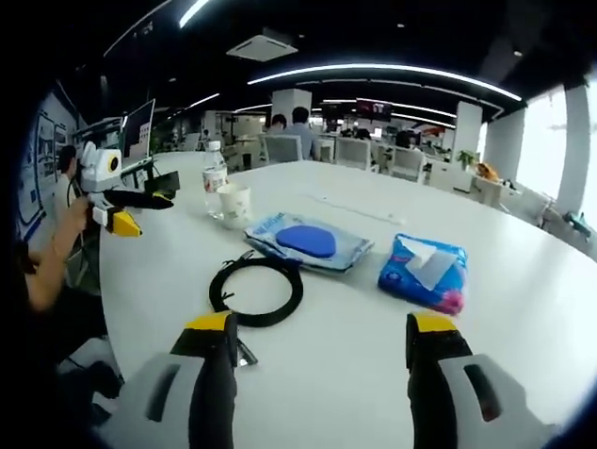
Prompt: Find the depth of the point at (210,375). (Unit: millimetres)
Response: Maybe 56 millimetres.

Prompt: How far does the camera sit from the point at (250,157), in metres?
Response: Estimated at 4.483 metres.

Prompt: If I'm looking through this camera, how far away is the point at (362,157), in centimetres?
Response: Approximately 226.5 centimetres.

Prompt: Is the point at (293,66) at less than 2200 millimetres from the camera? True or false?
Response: false

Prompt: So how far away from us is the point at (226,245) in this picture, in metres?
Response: That's 0.357 metres.

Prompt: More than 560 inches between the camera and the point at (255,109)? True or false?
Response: false

